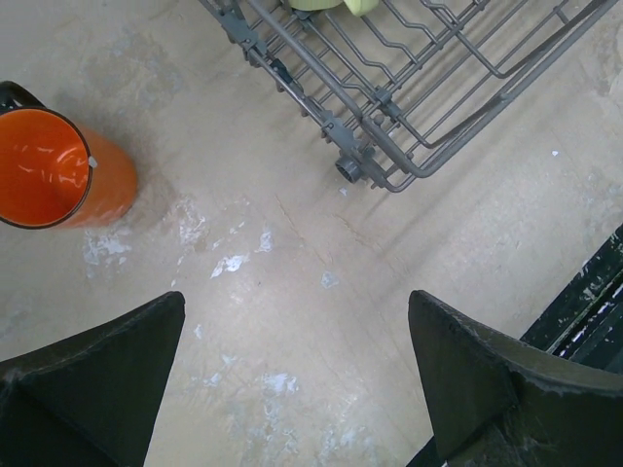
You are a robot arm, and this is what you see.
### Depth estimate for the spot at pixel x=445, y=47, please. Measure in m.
approx. 0.363 meters

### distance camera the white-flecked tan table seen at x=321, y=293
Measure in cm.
approx. 36.3 centimeters

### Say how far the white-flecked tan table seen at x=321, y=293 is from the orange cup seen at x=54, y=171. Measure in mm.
approx. 270 millimeters

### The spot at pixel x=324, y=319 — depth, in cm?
approx. 36.4 centimeters

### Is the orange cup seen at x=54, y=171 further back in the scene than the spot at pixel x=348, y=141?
yes

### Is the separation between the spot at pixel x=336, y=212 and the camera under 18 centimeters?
no

